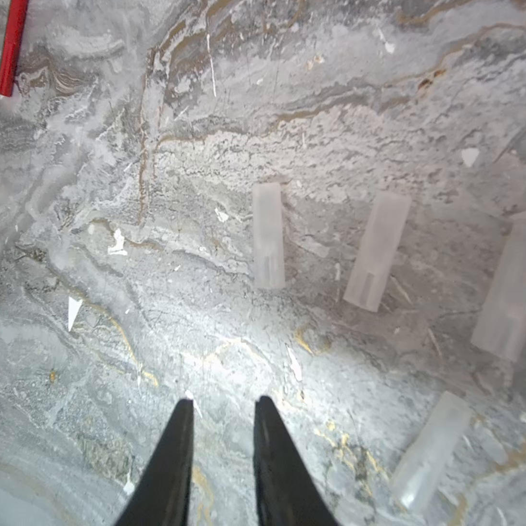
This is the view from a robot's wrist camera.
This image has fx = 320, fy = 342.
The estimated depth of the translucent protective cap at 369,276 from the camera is 12.2 centimeters.
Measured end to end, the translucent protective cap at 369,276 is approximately 4.2 centimeters.
